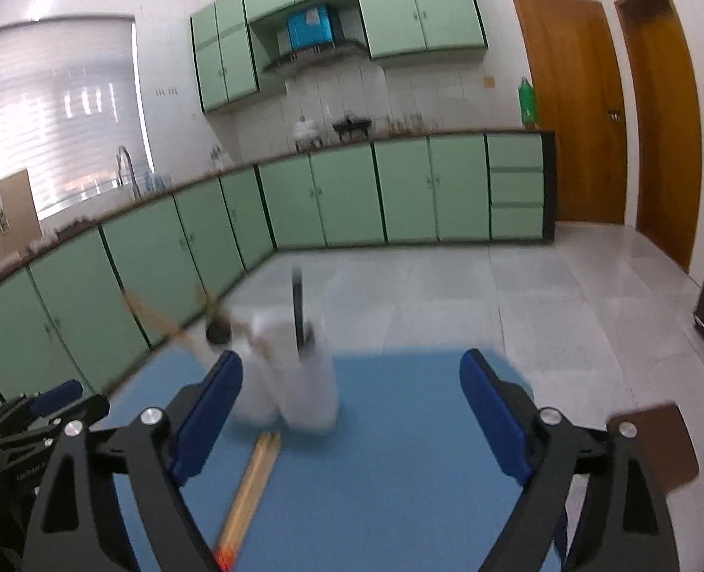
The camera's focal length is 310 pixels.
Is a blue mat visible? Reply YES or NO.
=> YES
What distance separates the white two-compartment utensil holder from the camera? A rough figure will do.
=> 29 centimeters
